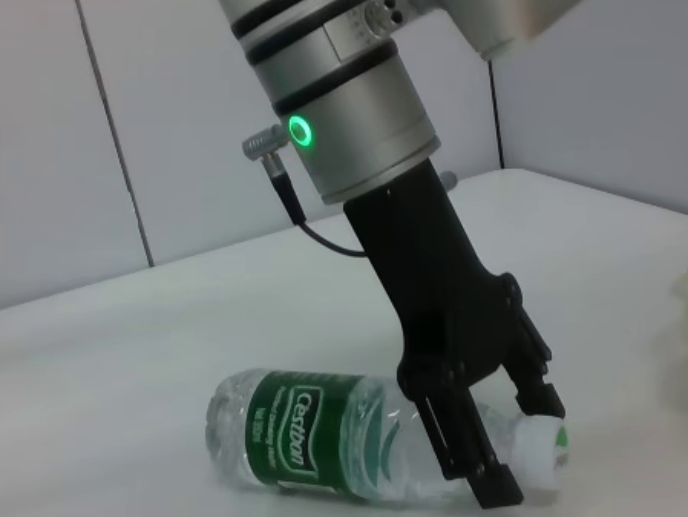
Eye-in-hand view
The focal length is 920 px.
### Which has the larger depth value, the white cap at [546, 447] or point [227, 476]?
Point [227, 476].

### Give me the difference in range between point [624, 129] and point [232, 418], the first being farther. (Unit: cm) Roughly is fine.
37 cm.

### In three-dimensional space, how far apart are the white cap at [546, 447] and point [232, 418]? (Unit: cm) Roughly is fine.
15 cm.

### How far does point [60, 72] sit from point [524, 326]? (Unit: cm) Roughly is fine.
58 cm.

